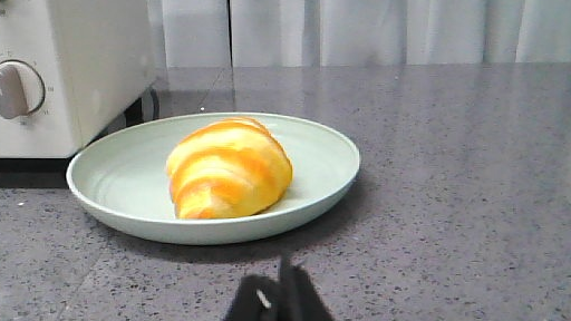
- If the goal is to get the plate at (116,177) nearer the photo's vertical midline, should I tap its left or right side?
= left
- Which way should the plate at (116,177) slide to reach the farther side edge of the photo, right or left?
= right
